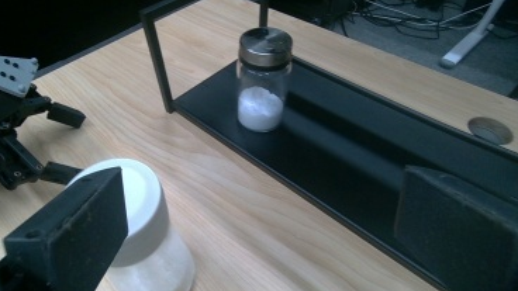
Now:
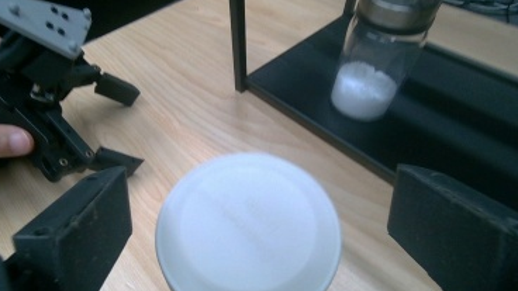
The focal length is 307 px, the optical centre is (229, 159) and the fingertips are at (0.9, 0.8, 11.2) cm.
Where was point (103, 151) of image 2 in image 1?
[51, 164]
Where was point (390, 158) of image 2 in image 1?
[277, 160]
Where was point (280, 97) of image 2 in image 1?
[197, 117]
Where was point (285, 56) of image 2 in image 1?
[205, 83]
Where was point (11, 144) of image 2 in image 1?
out of view
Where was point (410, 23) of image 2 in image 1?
[274, 62]
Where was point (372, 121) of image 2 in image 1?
[268, 131]
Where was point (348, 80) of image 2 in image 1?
[246, 102]
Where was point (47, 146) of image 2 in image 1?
[4, 163]
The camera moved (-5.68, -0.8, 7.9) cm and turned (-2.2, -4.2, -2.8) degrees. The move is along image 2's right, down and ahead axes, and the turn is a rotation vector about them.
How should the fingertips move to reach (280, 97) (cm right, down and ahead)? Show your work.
Match in image 1: (197, 117)
Lens distortion: small
Corrected for the turn = (197, 117) rotated by (2.2, 4.2, 2.8) degrees = (222, 104)
Parallax in x = 222 − 280 = -58 px
Pixels from centre = 222 − 229 = -7 px
Depth = (focal length × move right − pixels from centre × move ahead) / parallax = (307 × (-5.68) − (-7) × 7.9) / (-58) = (-1743.76 − (-55.3)) / (-58) = -1688.46 / (-58) = 29.1 cm
Right of the camera = (x − centre x) × depth / focal length = (280 − 229) × 29.1 / 307 = 4.8 cm
Down from the camera = (y − centre y) × depth / focal length = (97 − 159) × 29.1 / 307 = -5.9 cm
Offset = (right, down, depth) − fingertips = (4.8, -5.9, 29.1) − (0.9, 0.8, 11.2) = (3.9, -6.7, 17.9) cm
Is that point where the fingertips would close? no
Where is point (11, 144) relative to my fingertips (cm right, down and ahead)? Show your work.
Match in image 1: out of view, so can't triangulate
Depth by eye ≈ 19.3 cm
Right of the camera ≈ -13.9 cm
Down from the camera ≈ -1.0 cm
Offset = (right, down, depth) − fingertips = (-13.9, -1.0, 19.3) − (0.9, 0.8, 11.2) = (-14.8, -1.8, 8.1) cm
Is that point where the fingertips would close? no
